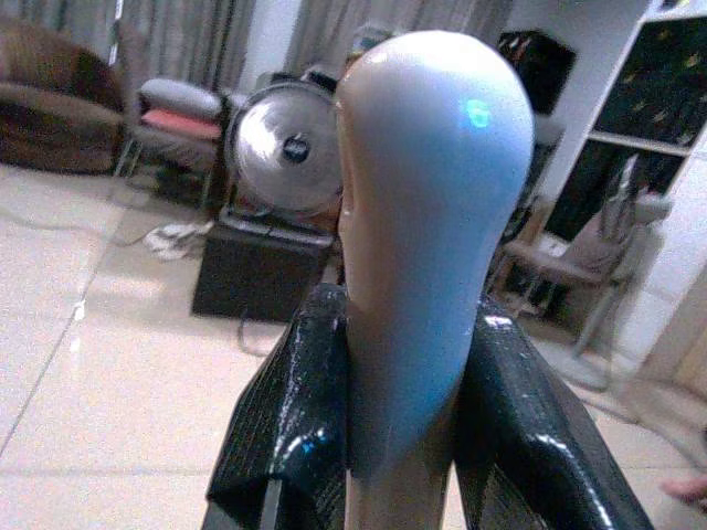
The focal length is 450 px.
Of the thin-poled broom handle at 425,221 and pixel 57,359, the one with the larger depth is pixel 57,359.
Measured from the camera, pixel 478,400 is 6.4 cm away.
From the viewpoint of this photo, pixel 542,375 is 6.3 cm away.
Taking pixel 462,419 as the reference, pixel 74,456 is farther away by 75.6 cm.
